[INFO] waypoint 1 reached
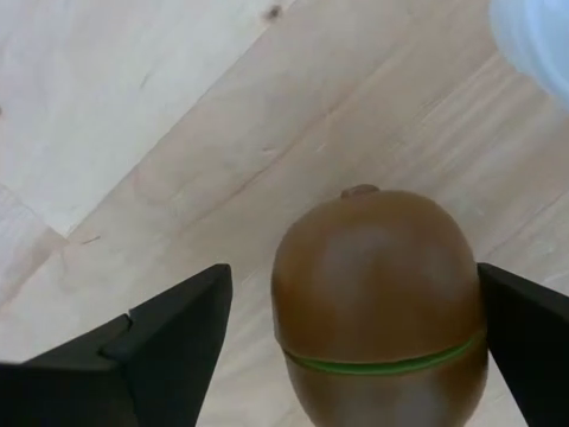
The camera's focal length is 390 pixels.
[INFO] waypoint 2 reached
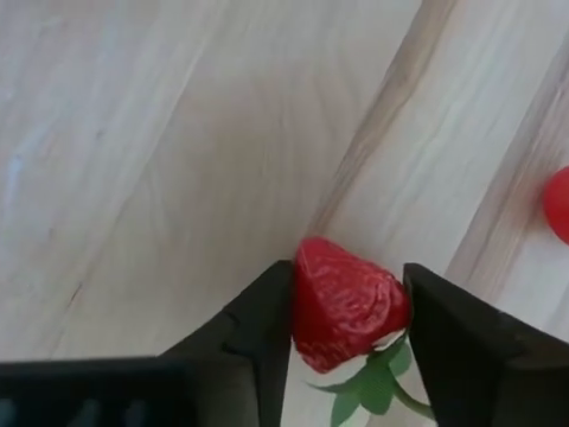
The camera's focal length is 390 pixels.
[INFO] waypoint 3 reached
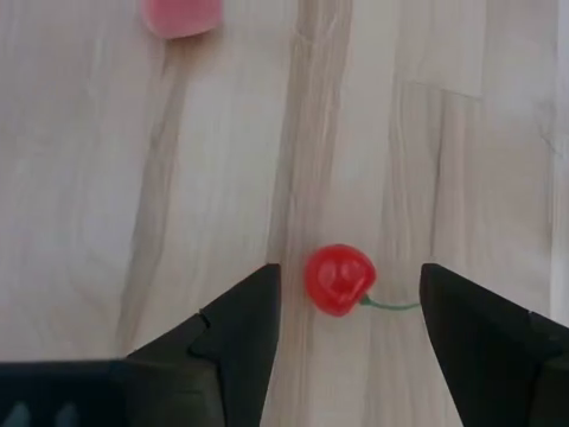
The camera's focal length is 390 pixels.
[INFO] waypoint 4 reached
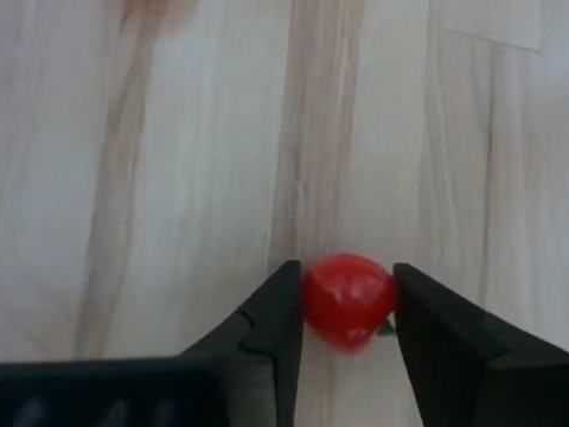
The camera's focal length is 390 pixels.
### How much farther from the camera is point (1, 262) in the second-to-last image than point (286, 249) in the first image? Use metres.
0.038

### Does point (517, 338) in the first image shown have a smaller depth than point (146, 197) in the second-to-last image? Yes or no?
yes

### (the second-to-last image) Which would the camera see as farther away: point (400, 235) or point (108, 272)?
point (400, 235)

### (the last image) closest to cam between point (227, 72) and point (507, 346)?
point (507, 346)

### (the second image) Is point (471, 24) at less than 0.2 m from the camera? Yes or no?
yes

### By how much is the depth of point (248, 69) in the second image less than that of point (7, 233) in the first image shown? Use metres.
0.022

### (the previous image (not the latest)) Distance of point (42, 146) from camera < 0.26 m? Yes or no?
yes

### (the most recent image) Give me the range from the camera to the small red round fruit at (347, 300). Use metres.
0.093

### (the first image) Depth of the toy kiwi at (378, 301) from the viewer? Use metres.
0.080

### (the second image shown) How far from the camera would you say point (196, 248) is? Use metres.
0.106

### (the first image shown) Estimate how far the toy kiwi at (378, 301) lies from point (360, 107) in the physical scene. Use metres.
0.056

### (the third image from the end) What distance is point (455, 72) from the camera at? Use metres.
0.111

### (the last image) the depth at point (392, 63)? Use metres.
0.117

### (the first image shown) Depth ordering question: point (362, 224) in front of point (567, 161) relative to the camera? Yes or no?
yes

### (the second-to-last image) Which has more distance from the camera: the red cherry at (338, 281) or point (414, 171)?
point (414, 171)

